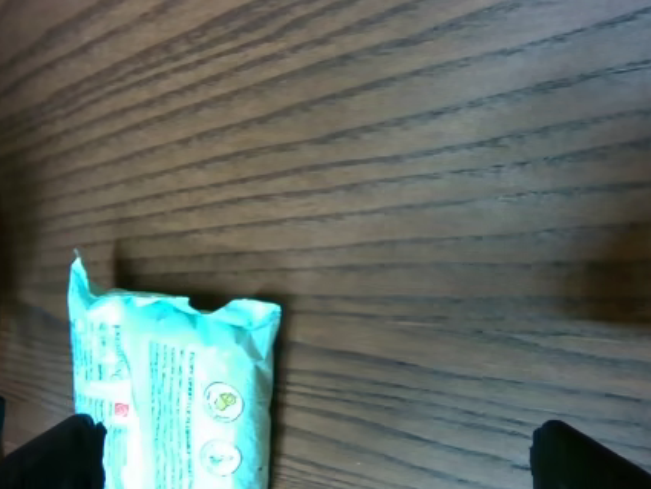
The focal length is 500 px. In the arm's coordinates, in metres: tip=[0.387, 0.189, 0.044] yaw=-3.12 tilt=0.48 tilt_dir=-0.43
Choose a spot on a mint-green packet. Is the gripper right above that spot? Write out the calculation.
Mint-green packet: at (173, 362)
Going straight down, the gripper lands at: (408, 348)
Error right in the image ≈ -0.067 m
Error up in the image ≈ -0.009 m
Image right, in the arm's axes = (cos(yaw), sin(yaw)) = (cos(-3.12), sin(-3.12)) = (-1.000, -0.022)
Image up, in the arm's axes = (-sin(yaw), cos(yaw)) = (0.022, -1.000)
Move = error right × image right + error up × image up = -0.067 × (-1.000, -0.022) + (-0.009) × (0.022, -1.000) = (0.067, 0.010) m
Goal = tip + move = (0.387, 0.189) + (0.067, 0.010) = (0.454, 0.199) m
Length of the move = √(0.067² + 0.010²) = 0.068 m
Lined up (within 0.02 m)? 0.068 ≥ 0.02, so no
